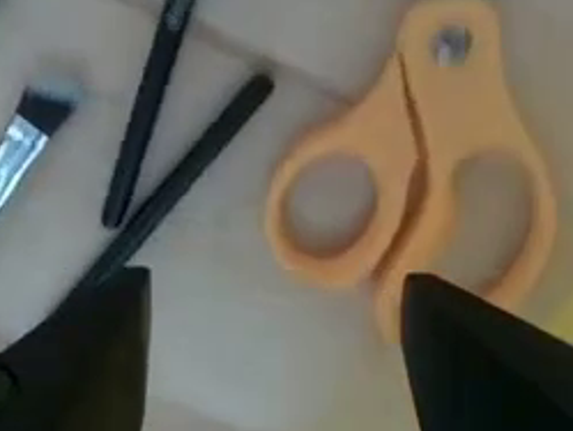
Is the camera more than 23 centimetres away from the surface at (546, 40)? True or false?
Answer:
False.
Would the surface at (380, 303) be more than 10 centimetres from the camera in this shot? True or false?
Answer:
True.
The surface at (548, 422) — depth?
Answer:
7 centimetres.
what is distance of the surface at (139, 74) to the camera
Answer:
15 centimetres.
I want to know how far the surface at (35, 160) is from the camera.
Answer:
16 centimetres.
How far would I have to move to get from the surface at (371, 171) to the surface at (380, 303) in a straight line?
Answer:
3 centimetres.
